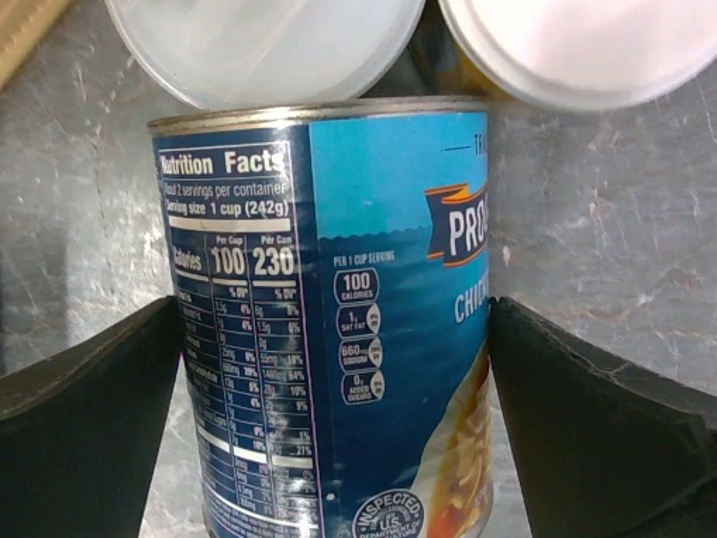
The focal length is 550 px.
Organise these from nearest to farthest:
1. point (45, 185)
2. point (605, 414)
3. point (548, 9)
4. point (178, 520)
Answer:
point (605, 414) → point (548, 9) → point (45, 185) → point (178, 520)

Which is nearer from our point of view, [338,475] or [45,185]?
[338,475]

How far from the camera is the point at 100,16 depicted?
0.561ft

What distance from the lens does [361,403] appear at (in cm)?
11.4

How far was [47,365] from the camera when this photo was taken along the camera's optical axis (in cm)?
9.7

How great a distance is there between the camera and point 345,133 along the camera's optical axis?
3.94 inches

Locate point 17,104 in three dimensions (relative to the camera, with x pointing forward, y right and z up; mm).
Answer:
(177, -114, 55)

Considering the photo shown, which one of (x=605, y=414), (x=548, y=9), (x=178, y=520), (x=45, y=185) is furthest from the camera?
(x=178, y=520)

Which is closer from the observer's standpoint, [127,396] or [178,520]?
[127,396]

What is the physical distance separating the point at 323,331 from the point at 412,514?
0.049 meters

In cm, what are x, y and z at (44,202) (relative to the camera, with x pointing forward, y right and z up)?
(18.5, -10.9, 2.3)

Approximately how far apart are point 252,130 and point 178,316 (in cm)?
6.6

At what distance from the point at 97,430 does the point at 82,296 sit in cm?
11.1

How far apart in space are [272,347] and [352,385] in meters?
0.018

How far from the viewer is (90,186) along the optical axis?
0.185 metres

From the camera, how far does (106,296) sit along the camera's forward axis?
7.65 inches

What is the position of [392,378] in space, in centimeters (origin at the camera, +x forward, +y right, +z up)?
(11.4, 0.7, -2.2)

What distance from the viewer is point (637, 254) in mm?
197

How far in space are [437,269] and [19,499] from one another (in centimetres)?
8.1

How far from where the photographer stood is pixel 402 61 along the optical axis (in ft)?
0.581

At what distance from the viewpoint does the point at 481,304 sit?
0.422 feet

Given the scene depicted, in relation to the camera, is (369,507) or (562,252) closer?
(369,507)
